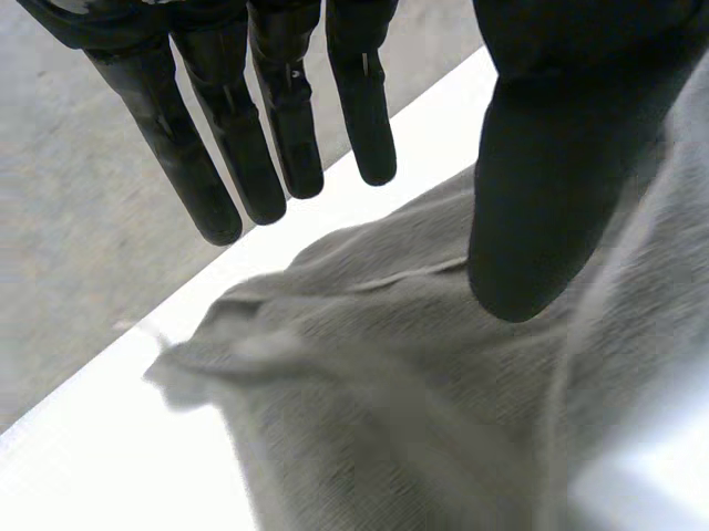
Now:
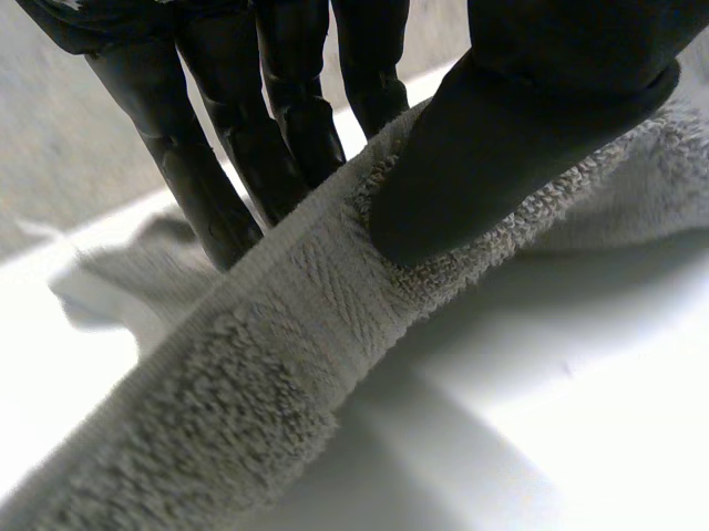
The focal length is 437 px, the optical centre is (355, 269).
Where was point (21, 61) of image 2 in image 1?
[82, 179]
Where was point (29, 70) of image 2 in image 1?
[89, 185]
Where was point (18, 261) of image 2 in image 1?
[113, 350]
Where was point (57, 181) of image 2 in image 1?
[130, 273]
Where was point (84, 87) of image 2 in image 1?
[135, 186]
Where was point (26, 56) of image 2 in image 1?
[85, 174]
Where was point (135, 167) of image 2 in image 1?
[191, 243]
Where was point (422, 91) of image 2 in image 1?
[436, 103]
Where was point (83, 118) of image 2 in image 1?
[140, 213]
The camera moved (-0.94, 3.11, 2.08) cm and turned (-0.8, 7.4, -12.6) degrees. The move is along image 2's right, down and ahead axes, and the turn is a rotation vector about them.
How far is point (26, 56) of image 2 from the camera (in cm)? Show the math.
In image 1: (85, 174)
Lens distortion: small
Without the rotation = (85, 174) rotated by (0.8, -7.4, 12.6) degrees = (31, 90)
Disparity in y = 90 - 56 = 34 px
Pixels from centre = 90 - 269 = -179 px
Depth = (focal length * move down - pixels from centre * move ahead) / disparity = (437 * 3.11 - (-179) * 2.08) / 34 = (1359.07 - (-372.32)) / 34 = 1731.39 / 34 = 50.9 cm
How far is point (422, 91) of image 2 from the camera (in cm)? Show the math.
In image 1: (436, 103)
Lens distortion: small
Without the rotation = (436, 103) rotated by (0.8, -7.4, 12.6) degrees = (414, 115)
Disparity in y = 115 - 91 = 24 px
Pixels from centre = 115 - 269 = -154 px
Depth = (focal length * move down - pixels from centre * move ahead) / disparity = (437 * 3.11 - (-154) * 2.08) / 24 = (1359.07 - (-320.32)) / 24 = 1679.39 / 24 = 70.0 cm
